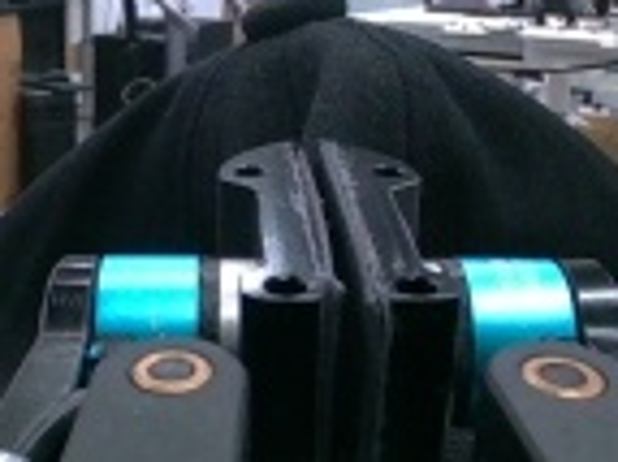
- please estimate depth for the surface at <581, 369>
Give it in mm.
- Around 76 mm.
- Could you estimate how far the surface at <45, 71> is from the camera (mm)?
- Somewhere near 3425 mm.
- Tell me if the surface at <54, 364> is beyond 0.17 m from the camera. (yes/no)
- No.
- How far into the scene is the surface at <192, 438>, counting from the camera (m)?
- That's 0.065 m.
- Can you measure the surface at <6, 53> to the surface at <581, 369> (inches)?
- About 125.5 in, straight-line.
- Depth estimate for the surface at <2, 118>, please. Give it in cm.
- That's 299.4 cm.
